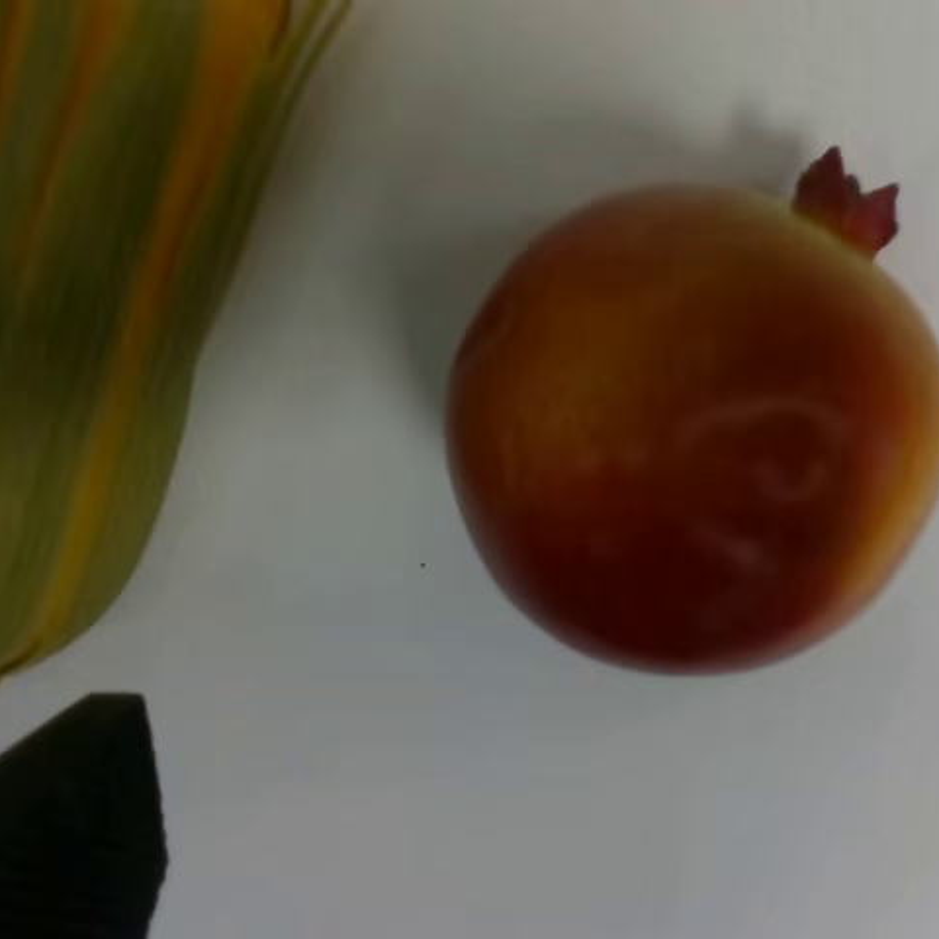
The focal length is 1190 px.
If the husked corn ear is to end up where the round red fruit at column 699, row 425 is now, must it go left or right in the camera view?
Right.
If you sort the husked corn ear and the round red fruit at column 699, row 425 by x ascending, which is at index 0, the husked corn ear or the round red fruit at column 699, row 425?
The husked corn ear.
